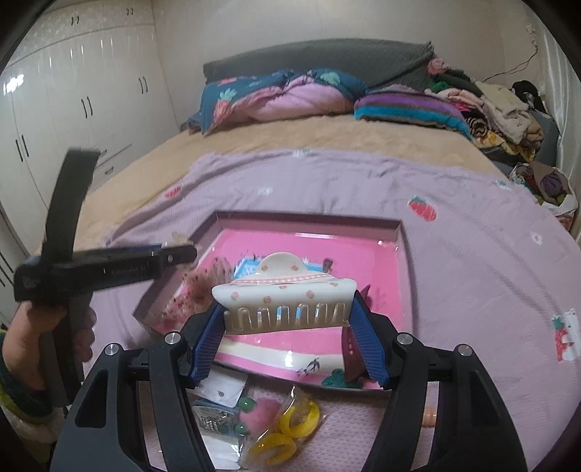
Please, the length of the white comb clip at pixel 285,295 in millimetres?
73 millimeters

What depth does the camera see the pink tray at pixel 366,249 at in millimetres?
300 millimeters

